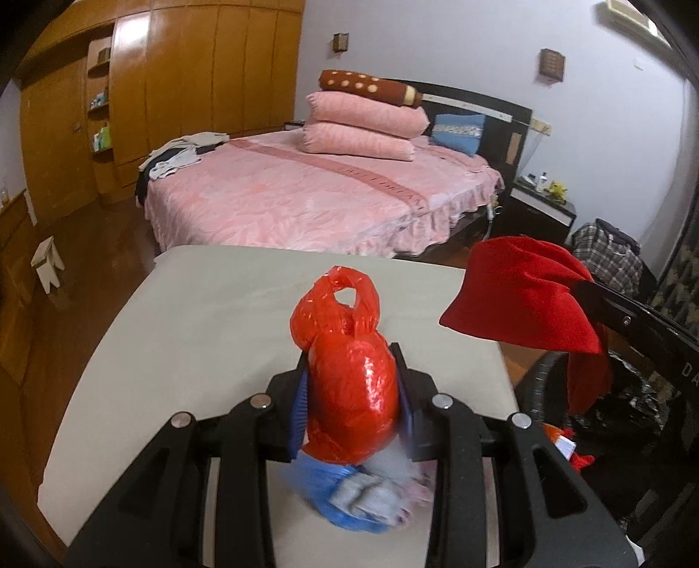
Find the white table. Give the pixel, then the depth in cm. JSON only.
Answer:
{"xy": [196, 331], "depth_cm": 30.7}

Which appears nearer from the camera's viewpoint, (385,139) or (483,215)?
(385,139)

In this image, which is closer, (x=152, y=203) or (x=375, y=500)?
(x=375, y=500)

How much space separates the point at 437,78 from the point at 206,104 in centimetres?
235.6

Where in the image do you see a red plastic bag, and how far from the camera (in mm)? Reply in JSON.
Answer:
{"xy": [349, 362], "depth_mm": 88}

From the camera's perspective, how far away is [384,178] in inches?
40.37

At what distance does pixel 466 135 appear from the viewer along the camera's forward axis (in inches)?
61.51

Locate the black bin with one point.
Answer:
[620,411]

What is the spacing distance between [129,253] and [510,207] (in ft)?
8.368

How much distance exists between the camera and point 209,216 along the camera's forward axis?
2.097 feet

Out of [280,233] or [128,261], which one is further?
[128,261]

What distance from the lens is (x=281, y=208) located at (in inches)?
27.80

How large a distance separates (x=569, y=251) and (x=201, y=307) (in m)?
2.162

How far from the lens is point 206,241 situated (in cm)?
58.5

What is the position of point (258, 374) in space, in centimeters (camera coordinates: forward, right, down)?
(27.6, -10.4, 9.7)

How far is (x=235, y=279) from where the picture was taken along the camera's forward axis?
1.294ft

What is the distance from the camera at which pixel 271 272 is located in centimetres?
41.6

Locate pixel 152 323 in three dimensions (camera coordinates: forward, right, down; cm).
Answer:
(30.3, -28.4, 5.1)

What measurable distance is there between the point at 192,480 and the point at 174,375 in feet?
0.886

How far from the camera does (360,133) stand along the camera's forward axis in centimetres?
119.4
